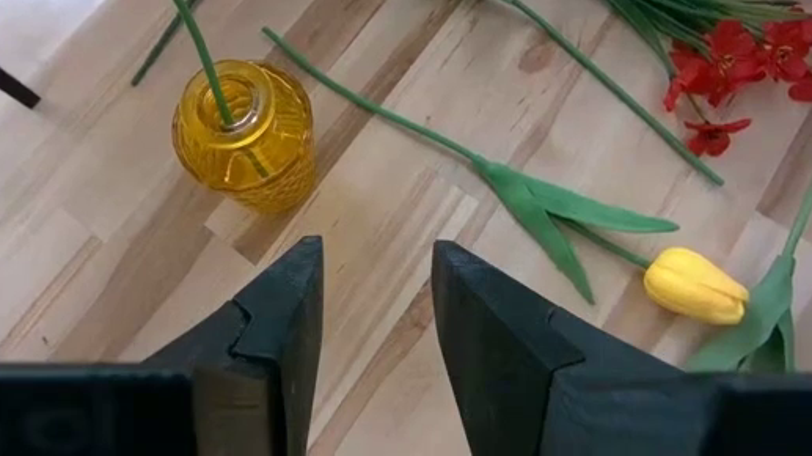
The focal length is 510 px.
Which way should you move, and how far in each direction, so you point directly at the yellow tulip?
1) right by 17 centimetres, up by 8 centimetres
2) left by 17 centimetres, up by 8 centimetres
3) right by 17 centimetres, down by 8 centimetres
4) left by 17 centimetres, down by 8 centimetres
3) right by 17 centimetres, down by 8 centimetres

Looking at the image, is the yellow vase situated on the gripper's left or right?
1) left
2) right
1) left

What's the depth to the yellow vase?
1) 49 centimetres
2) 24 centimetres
2) 24 centimetres

